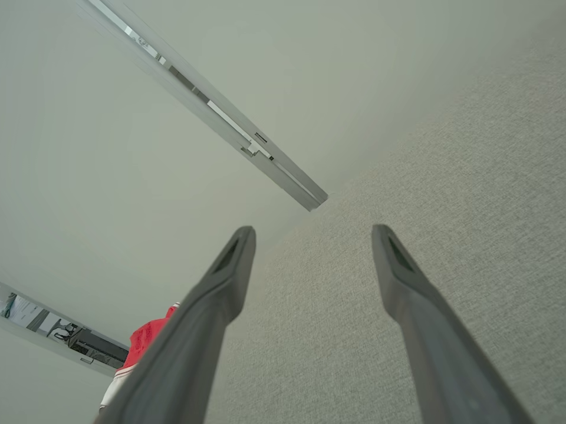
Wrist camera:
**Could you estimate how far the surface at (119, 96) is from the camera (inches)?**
around 28.1 in

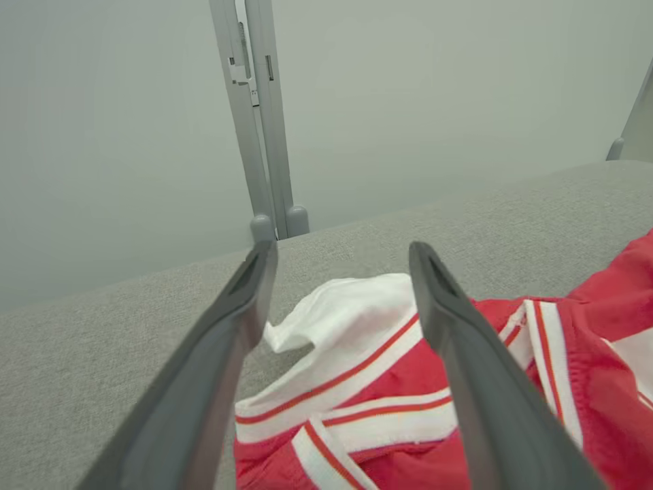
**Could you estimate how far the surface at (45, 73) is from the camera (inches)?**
around 15.7 in

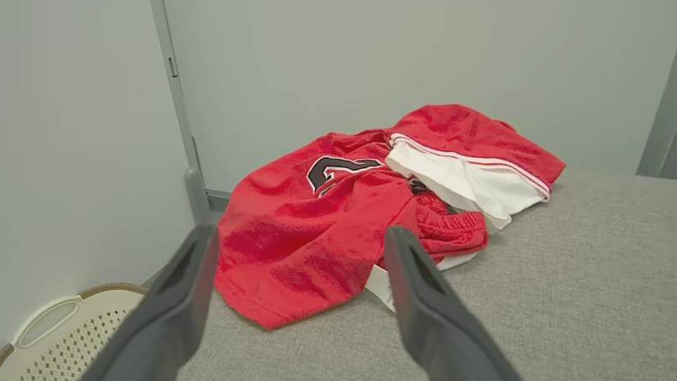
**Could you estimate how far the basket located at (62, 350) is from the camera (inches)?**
around 22.9 in

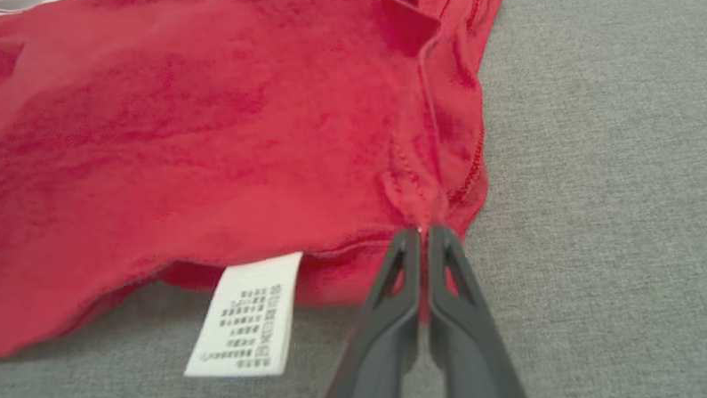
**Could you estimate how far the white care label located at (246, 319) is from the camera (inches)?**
around 4.4 in

